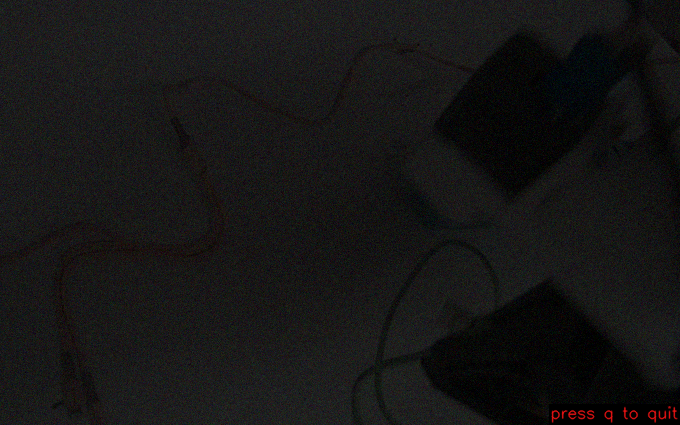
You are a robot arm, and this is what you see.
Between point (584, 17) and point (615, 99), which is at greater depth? Of point (584, 17) and point (615, 99), the camera is farther from point (584, 17).
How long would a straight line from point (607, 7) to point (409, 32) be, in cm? Measured in 3D, the distance from point (607, 7) to point (409, 32) is 28.4 cm.
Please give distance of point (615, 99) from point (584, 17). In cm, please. The distance separating point (615, 99) and point (584, 17) is roughly 59.6 cm.
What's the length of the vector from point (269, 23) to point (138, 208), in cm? distance from point (269, 23) to point (138, 208) is roughly 23.6 cm
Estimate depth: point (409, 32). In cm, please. The distance between the lens and point (409, 32) is 57.1 cm.
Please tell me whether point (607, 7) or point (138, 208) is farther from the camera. For point (607, 7) versus point (138, 208), the deeper object is point (607, 7).
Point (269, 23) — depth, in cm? Looking through the camera, point (269, 23) is about 50.9 cm away.
